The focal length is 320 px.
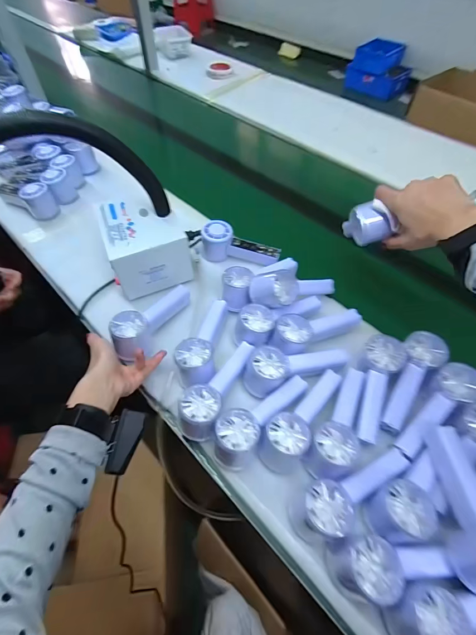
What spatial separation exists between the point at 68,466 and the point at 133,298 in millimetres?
306

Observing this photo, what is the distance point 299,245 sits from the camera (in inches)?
28.62

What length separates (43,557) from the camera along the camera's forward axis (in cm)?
26.9

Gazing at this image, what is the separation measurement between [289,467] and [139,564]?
18.62 inches

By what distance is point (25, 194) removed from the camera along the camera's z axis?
647 millimetres

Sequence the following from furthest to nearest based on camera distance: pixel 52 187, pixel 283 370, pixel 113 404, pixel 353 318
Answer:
pixel 52 187, pixel 353 318, pixel 283 370, pixel 113 404

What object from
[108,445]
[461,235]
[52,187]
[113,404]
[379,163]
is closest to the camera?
[461,235]

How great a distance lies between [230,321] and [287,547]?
32.4cm

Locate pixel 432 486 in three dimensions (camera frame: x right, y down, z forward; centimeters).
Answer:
(22.4, 19.5, 36.8)

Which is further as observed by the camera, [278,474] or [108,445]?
[278,474]

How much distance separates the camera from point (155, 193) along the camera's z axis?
516mm

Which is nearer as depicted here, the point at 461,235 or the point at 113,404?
the point at 461,235

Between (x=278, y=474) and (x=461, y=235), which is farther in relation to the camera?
(x=278, y=474)

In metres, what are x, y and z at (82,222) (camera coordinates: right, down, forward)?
(-0.338, -0.205, 0.692)

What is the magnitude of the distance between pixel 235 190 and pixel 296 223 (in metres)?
0.167

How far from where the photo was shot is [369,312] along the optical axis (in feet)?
2.111

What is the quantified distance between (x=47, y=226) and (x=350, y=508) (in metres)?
0.738

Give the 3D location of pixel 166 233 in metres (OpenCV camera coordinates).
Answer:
(-0.118, -0.138, 0.524)

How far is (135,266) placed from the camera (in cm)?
51.1

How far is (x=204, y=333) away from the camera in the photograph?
1.576 ft

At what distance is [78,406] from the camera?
357mm

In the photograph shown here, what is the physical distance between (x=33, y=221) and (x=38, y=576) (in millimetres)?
647

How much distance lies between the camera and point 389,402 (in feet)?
1.410
